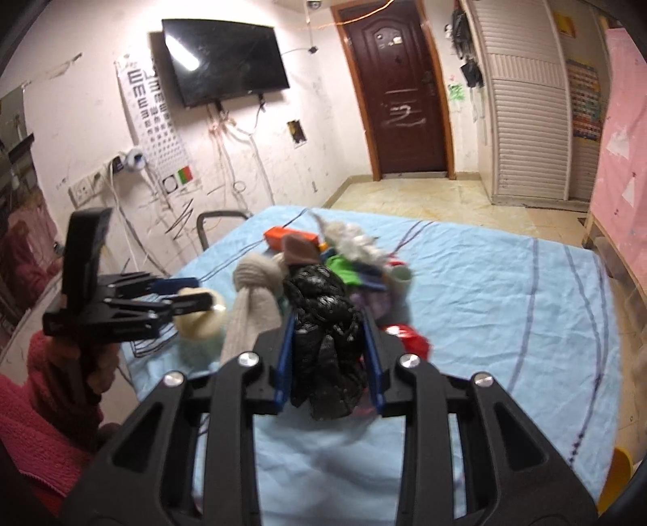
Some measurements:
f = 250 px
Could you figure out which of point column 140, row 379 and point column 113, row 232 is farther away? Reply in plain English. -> Between point column 113, row 232 and point column 140, row 379, the one that lies farther from the camera is point column 113, row 232.
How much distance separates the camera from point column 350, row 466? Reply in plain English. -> Along the camera's viewing axis, point column 350, row 466 is 111 mm out.
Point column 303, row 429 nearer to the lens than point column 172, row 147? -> yes
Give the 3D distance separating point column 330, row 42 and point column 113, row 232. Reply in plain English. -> Going straight from point column 330, row 42 to point column 113, row 232 covers 2493 mm.
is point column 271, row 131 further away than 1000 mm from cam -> yes
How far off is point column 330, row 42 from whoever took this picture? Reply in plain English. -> From the lens, point column 330, row 42 is about 1822 mm away.
